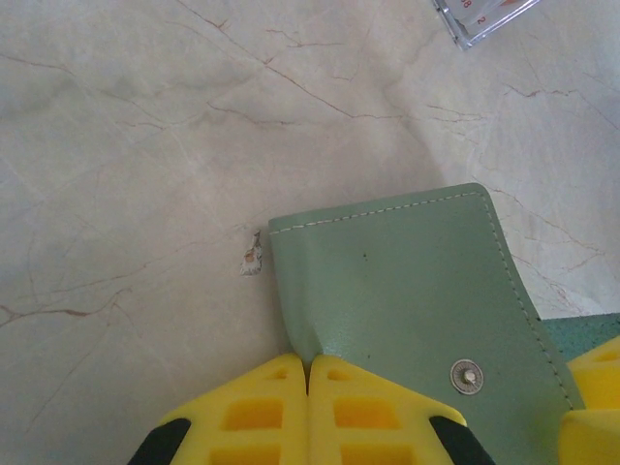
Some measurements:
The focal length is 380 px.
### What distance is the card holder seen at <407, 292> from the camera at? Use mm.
98mm

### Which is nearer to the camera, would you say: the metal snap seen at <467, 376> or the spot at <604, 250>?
the metal snap seen at <467, 376>

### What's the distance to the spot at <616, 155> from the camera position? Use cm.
21.4cm

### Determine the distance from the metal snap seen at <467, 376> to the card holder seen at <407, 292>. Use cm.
2.6cm

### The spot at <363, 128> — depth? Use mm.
118mm

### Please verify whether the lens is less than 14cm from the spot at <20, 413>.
yep

